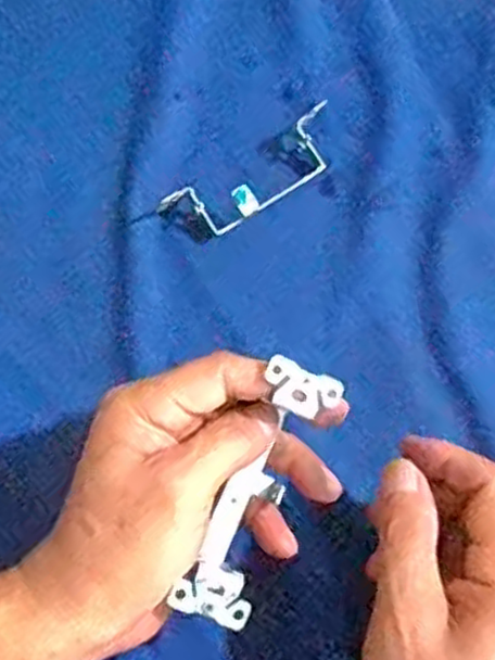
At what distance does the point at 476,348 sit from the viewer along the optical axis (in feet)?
1.344

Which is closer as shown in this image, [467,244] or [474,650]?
[474,650]

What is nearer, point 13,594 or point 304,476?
point 13,594

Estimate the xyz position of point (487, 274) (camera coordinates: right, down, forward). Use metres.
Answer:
(0.128, -0.030, 0.420)

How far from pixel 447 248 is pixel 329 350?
0.276 feet

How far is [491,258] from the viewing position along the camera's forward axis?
1.386ft

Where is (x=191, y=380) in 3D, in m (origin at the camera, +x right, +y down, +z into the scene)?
(-0.022, 0.020, 0.322)

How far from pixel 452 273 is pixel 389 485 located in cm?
14.6

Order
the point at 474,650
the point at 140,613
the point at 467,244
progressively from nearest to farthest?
the point at 474,650
the point at 140,613
the point at 467,244

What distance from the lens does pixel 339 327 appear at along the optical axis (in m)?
0.426

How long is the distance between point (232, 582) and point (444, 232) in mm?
216

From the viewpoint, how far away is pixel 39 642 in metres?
0.301

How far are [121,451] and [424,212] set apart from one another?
21.8 cm

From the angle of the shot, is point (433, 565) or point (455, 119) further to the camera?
point (455, 119)

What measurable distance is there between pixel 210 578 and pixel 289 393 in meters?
0.079

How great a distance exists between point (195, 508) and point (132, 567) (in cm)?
3.1

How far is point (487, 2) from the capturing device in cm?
47.3

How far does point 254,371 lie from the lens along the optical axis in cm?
32.6

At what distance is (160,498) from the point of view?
0.970 feet

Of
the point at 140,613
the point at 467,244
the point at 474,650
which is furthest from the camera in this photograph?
the point at 467,244

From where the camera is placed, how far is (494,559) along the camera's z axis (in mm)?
291

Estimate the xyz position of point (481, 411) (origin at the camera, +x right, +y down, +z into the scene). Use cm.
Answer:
(11.8, 4.1, 39.7)

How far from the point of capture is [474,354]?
16.08 inches
